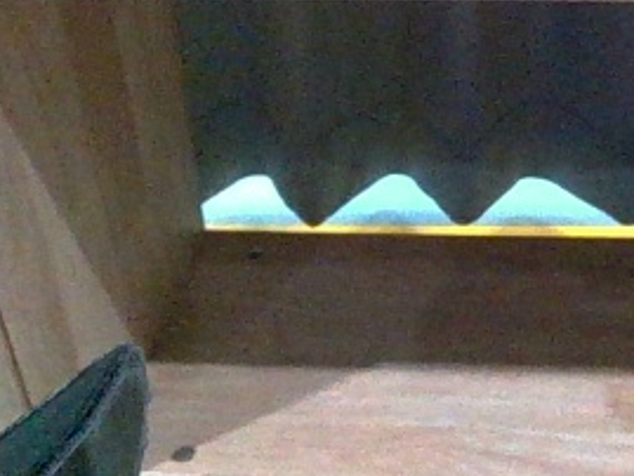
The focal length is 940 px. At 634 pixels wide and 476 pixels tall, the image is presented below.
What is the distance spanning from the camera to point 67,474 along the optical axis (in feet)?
0.287

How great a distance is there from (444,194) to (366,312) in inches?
5.69

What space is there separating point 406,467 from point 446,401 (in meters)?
0.067

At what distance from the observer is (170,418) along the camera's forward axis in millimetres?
681

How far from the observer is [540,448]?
0.626 m

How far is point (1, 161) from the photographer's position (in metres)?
0.491

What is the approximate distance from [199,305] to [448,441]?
246 millimetres

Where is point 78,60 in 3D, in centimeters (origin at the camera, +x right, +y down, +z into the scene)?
(-13.2, -10.0, 54.1)

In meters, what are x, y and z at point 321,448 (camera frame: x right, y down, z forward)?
(0.005, 0.141, 0.647)

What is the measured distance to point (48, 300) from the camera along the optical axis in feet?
1.799

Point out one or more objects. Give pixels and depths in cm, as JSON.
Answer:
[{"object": "dark pleated curtain", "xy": [517, 100], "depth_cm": 80.2}]

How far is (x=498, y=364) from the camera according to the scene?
27.58 inches

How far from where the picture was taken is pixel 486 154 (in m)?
0.823

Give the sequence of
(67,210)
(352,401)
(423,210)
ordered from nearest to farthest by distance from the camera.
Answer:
1. (67,210)
2. (352,401)
3. (423,210)

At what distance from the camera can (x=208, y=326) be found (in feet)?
2.485

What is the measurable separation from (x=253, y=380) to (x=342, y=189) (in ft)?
0.734

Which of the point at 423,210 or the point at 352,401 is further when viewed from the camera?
the point at 423,210

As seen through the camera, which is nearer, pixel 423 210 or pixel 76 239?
pixel 76 239
